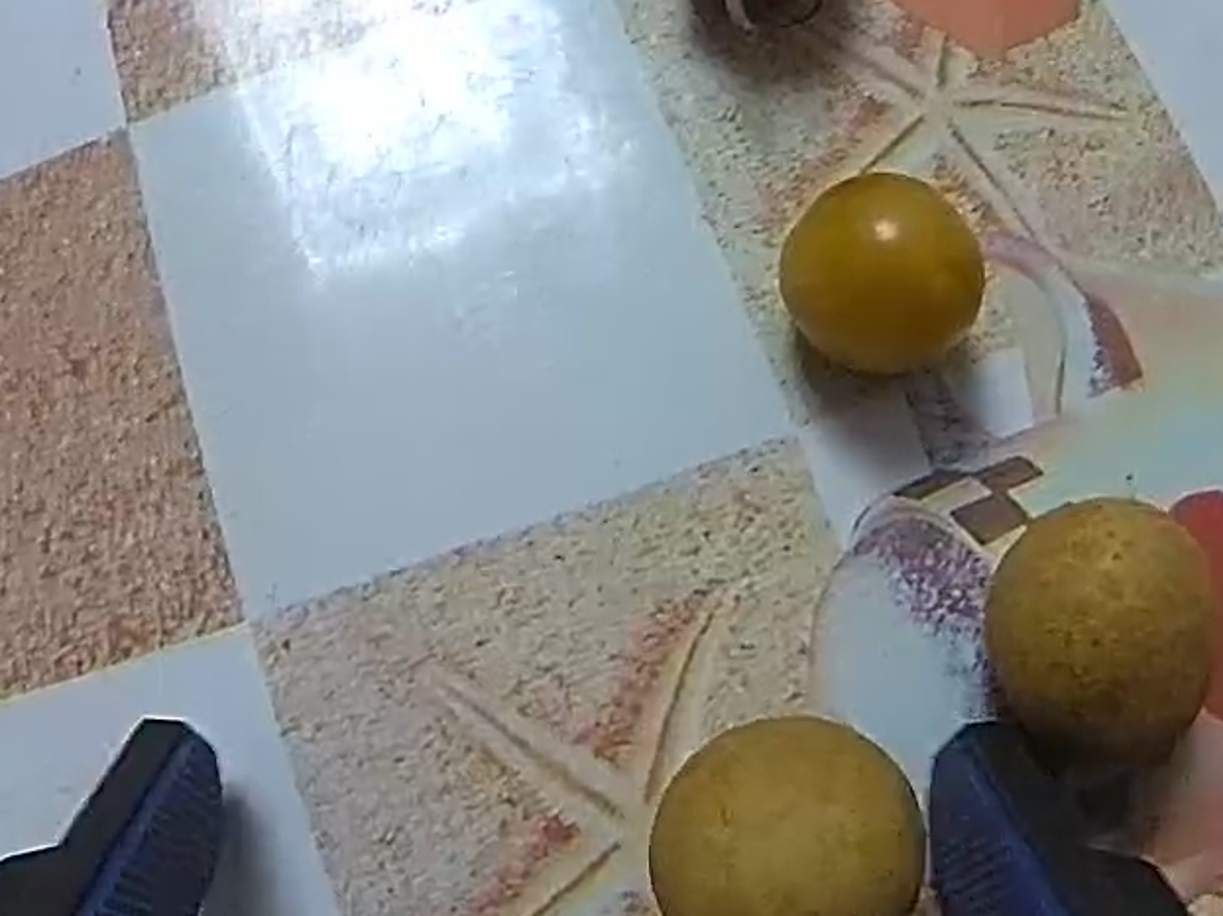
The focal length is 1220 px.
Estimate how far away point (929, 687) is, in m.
0.123
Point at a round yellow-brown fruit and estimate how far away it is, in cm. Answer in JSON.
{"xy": [783, 856], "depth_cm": 10.0}
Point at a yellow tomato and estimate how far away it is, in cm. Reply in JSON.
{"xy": [879, 272], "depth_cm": 11.7}
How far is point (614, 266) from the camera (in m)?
0.138
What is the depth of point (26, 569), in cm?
13.1
